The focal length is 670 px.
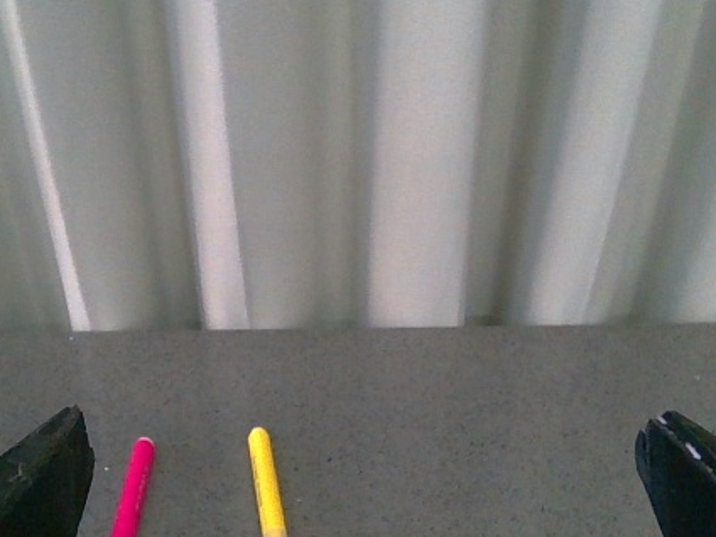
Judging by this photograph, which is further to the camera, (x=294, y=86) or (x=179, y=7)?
(x=294, y=86)

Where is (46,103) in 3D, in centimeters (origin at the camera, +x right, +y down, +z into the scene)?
(-25.0, -13.3, 52.1)

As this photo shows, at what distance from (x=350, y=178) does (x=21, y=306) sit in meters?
0.371

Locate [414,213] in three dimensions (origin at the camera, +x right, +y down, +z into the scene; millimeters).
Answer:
(49, -48, 604)

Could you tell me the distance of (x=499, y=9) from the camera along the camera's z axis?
53.4 centimetres

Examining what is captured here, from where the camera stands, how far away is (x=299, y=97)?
0.566 metres

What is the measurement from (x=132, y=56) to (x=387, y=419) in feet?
1.202

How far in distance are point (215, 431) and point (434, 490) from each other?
0.174 m

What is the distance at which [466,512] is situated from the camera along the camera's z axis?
1.502ft

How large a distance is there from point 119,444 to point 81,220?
0.672 ft

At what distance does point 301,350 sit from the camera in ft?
2.041

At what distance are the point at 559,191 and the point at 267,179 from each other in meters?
0.257

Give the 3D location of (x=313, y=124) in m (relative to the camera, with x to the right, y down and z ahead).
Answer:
(-0.040, -0.125, 0.585)

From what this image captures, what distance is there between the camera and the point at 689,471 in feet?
0.298

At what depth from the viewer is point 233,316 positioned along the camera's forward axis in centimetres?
64.7

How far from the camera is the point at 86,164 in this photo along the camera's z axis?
0.562 m

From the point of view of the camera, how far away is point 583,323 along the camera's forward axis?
67.9cm

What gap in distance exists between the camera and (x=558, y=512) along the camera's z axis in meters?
0.460

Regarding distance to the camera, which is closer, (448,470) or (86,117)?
(448,470)

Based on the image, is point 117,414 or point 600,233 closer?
point 117,414

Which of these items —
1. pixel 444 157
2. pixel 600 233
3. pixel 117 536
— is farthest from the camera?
pixel 600 233

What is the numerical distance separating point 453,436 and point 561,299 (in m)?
0.211

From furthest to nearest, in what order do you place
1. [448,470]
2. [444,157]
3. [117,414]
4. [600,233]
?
[600,233] > [444,157] > [117,414] > [448,470]
